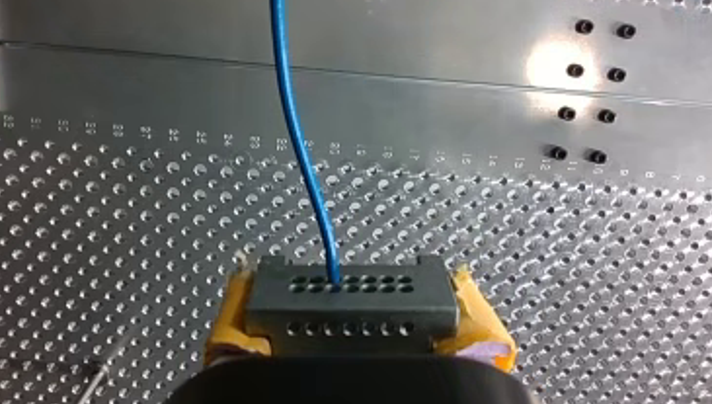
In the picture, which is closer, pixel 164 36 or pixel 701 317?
pixel 164 36

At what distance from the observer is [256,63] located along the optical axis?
0.421 metres

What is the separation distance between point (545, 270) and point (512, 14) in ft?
0.652

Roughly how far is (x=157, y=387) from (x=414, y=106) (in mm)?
317

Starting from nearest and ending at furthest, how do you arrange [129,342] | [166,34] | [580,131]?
[166,34] → [580,131] → [129,342]

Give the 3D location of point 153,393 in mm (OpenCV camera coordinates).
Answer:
(-173, 163, 497)

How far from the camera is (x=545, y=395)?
508mm

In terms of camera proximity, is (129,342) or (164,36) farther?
(129,342)

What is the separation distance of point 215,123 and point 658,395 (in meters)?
0.434

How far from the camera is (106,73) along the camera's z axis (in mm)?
418

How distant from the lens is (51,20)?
1.332 ft

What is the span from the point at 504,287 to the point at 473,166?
0.346 feet

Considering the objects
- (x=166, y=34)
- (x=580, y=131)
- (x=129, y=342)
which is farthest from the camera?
(x=129, y=342)

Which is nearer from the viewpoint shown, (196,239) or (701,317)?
(196,239)

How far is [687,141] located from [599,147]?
0.065 m

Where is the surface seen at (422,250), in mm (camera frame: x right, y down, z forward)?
(53, 39, 465)

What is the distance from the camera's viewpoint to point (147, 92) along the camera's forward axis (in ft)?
1.387

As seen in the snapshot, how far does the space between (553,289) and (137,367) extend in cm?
34.9

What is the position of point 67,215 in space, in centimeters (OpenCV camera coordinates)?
(-22.2, 1.0, 44.7)

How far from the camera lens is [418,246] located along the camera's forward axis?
0.466 meters

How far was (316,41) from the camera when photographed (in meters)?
0.416

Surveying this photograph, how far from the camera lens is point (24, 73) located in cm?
41.6

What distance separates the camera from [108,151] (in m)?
0.434
